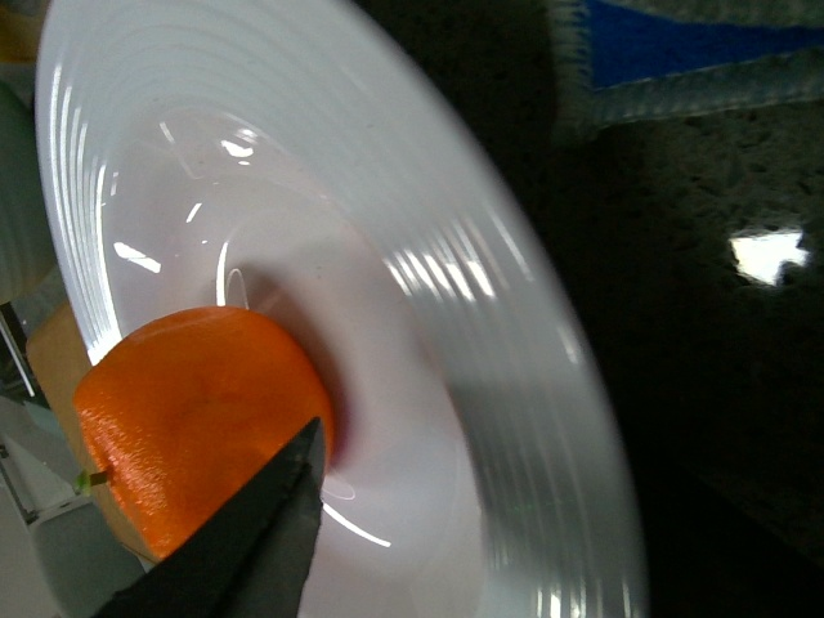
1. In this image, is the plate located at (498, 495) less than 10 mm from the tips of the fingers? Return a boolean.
false
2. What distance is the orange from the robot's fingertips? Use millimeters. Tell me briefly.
The Euclidean distance from the gripper fingertips to the orange is 67 mm.
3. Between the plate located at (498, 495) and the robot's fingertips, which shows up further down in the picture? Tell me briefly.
In the picture, the plate located at (498, 495) appears further down.
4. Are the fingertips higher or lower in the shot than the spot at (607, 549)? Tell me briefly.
In the shot, the fingertips appear higher than the spot at (607, 549).
